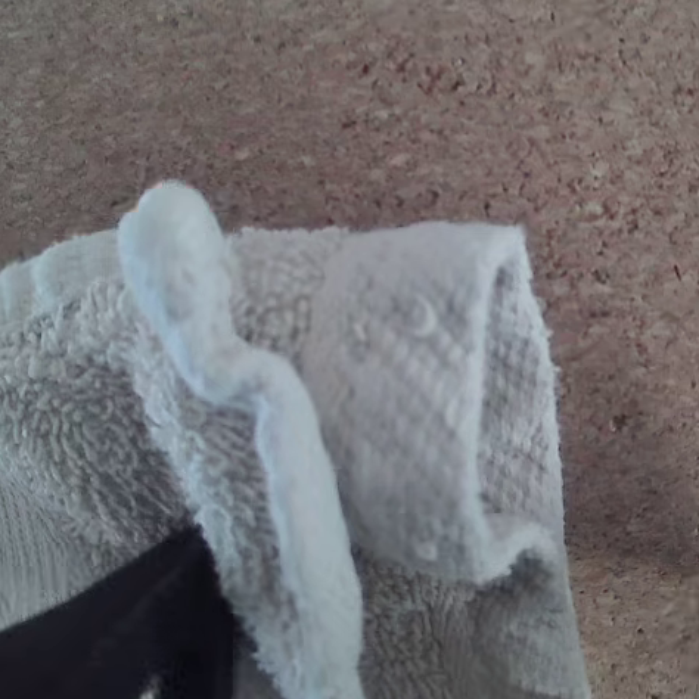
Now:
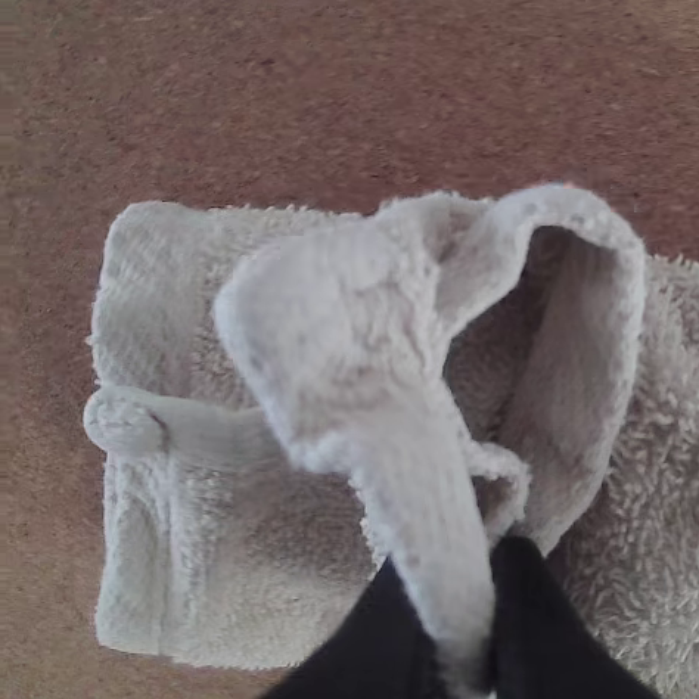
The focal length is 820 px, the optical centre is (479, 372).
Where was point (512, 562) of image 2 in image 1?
on the gripper
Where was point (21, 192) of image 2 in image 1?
out of view
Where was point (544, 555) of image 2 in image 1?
moved
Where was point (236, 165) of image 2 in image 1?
out of view
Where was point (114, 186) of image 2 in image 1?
out of view
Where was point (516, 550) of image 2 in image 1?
on the gripper
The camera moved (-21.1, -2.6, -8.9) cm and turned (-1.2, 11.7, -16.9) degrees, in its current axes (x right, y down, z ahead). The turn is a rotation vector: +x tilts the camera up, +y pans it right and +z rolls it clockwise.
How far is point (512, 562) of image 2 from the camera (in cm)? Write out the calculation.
Match in image 1: it moves with the camera, so can't triangulate
Estimated depth ≈ 8.4 cm
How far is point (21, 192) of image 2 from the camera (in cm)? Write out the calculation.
Match in image 1: out of view, so can't triangulate
Estimated depth ≈ 14.8 cm
